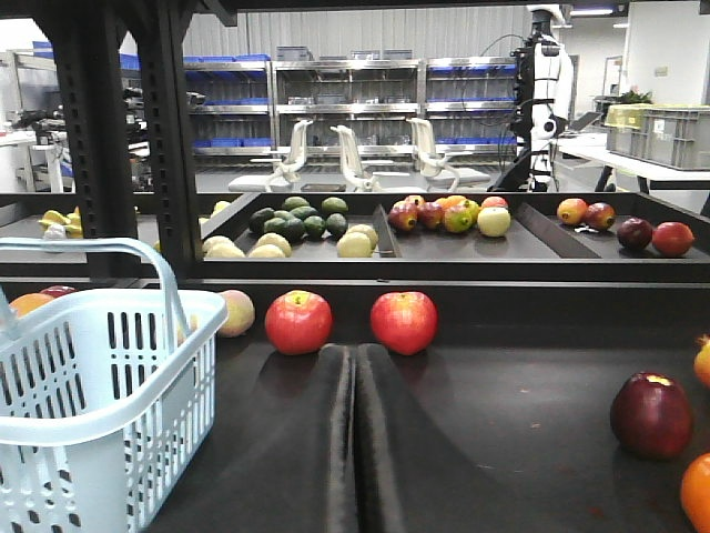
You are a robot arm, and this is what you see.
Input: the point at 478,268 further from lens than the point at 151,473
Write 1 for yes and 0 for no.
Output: 1
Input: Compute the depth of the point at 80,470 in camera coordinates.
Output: 406 millimetres
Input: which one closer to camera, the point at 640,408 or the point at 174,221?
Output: The point at 640,408
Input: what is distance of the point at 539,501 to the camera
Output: 518 millimetres
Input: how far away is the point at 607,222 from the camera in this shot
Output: 1467 millimetres
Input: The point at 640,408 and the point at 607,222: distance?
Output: 1016 millimetres
